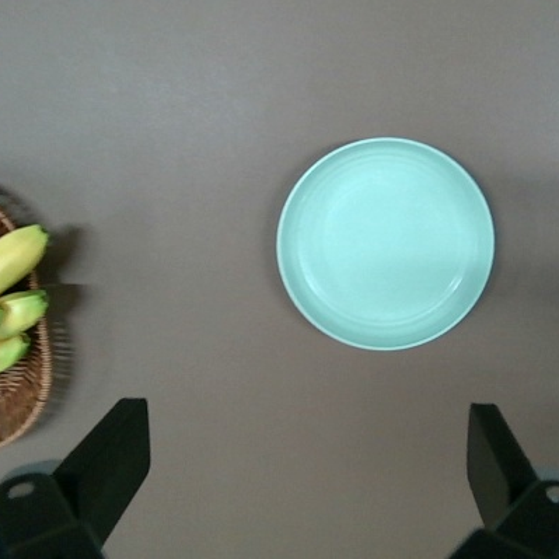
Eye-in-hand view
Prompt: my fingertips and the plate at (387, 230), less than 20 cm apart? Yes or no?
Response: no

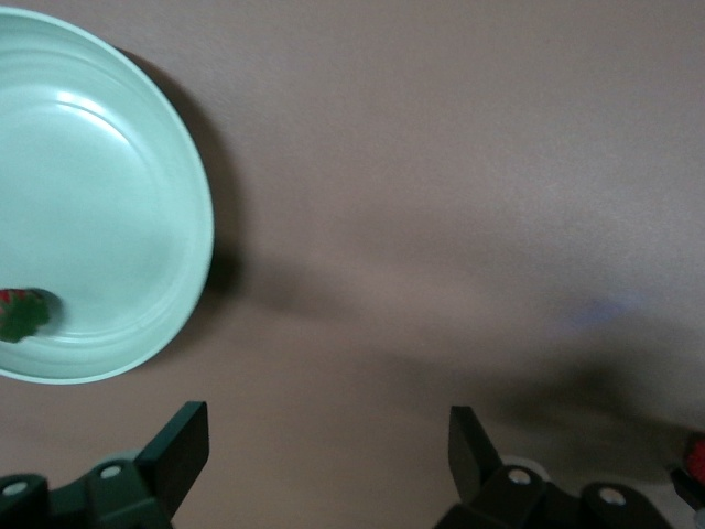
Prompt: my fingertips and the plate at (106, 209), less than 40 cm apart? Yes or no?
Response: yes

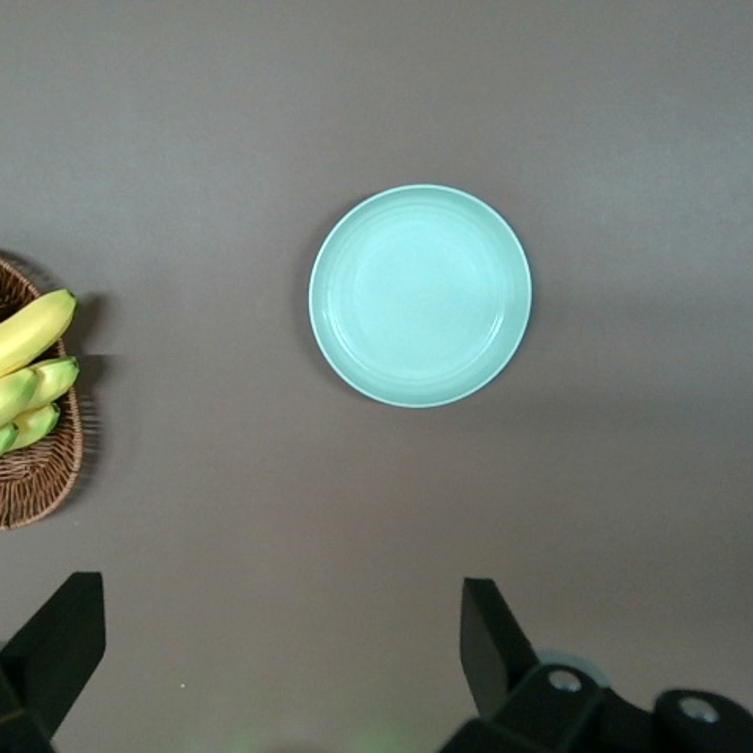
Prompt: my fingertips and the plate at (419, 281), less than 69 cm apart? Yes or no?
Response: yes

